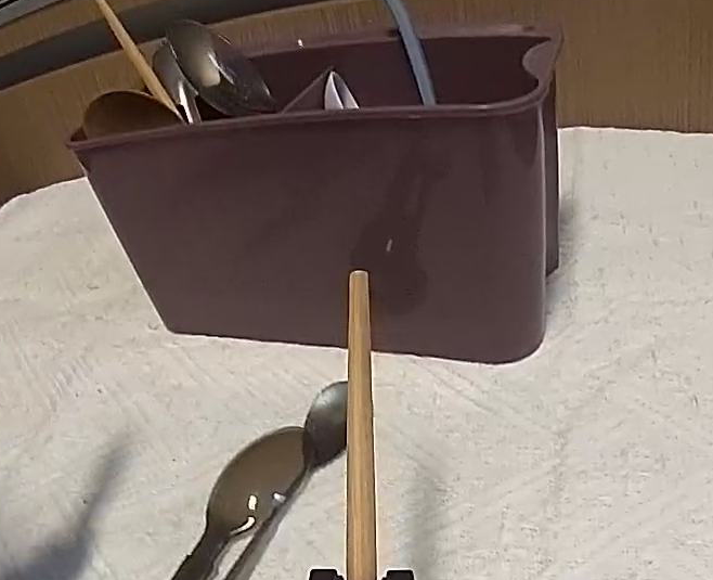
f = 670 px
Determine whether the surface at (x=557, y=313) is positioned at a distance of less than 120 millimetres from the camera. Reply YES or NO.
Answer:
NO
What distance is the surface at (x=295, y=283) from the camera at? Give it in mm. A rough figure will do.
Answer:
257
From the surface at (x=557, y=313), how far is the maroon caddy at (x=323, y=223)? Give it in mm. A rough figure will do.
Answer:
102
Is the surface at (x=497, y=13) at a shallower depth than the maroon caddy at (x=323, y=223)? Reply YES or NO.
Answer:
NO
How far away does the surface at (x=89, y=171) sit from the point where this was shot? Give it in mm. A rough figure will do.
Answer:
256
